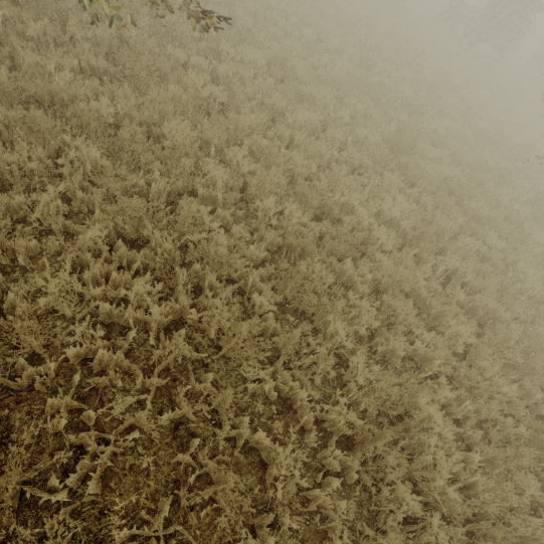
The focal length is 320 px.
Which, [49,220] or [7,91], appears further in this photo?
[7,91]

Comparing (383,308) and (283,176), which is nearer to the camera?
(383,308)

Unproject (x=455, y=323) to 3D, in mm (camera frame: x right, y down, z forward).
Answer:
(2828, 810, 5014)

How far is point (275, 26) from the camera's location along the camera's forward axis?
33.4 ft

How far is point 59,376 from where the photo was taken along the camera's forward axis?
3073 millimetres

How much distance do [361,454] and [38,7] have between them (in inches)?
353

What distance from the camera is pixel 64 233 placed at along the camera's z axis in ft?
12.7

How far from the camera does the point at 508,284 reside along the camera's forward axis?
707cm

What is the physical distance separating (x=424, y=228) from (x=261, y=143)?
3.58 m

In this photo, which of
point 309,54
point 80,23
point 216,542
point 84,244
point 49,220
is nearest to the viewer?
point 216,542

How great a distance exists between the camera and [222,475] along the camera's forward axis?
9.10 feet

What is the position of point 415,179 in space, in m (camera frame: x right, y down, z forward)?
(3.47, -2.21, 8.03)

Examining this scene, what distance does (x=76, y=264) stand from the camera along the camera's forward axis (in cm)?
378

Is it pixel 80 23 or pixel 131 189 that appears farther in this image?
pixel 80 23

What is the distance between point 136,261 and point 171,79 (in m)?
4.41

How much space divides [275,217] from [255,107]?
346 centimetres

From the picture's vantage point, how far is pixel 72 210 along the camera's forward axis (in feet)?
14.0

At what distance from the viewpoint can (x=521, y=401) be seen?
483 centimetres

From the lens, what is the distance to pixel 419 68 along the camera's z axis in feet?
46.6

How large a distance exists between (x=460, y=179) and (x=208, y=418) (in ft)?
26.8

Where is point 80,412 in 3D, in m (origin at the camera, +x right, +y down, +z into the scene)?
(-1.83, 1.35, 2.96)

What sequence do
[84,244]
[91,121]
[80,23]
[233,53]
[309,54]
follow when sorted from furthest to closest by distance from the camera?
1. [309,54]
2. [233,53]
3. [80,23]
4. [91,121]
5. [84,244]

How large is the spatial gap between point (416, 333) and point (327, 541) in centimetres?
308
